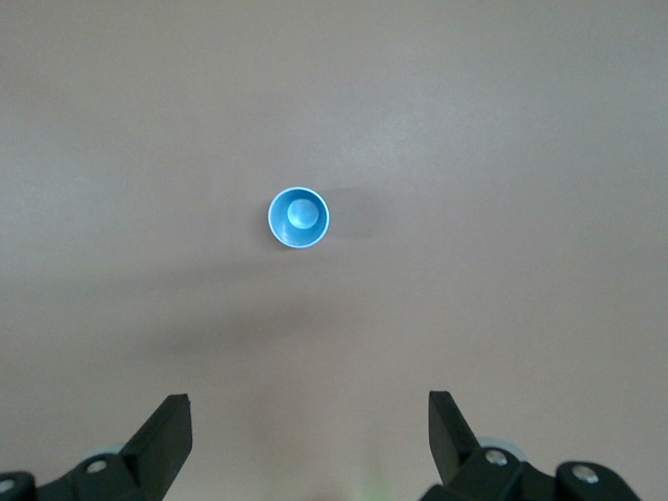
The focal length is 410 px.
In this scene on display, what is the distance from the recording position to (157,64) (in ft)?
1.920

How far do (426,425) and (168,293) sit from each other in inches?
18.70

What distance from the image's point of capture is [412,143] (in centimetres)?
60.6

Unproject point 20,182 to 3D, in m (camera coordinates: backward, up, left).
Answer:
(-0.611, 0.107, 0.483)

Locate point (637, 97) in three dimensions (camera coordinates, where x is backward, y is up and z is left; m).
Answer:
(-0.597, 0.231, -0.448)

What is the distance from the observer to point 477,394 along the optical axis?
2.186ft

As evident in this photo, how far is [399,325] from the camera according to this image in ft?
2.131

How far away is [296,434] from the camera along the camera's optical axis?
0.678 meters

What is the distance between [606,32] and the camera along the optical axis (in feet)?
1.911

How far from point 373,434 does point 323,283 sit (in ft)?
0.900

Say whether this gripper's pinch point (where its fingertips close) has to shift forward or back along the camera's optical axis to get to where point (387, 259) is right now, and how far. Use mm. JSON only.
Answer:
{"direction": "forward", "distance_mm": 470}

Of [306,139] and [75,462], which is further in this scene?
[75,462]

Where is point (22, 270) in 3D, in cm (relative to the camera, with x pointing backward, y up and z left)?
(-63.2, -3.0, 49.6)

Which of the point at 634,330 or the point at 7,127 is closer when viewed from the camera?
the point at 7,127

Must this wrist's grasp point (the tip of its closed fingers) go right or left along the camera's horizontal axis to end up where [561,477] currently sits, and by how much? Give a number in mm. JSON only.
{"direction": "right", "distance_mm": 65}

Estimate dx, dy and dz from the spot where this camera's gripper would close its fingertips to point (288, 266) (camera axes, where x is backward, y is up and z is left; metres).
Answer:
(-0.471, 0.037, 0.065)

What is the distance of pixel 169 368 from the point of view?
658 mm

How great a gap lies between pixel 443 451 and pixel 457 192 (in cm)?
53.3

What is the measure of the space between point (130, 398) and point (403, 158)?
1.931 ft

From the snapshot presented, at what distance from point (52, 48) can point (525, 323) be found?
82.9 cm

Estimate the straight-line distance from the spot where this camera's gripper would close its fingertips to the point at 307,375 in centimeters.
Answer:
51.9

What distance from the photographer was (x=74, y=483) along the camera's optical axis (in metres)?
0.100

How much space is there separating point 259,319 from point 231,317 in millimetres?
45

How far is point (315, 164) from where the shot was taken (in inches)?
24.05

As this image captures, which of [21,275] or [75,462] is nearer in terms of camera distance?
[21,275]
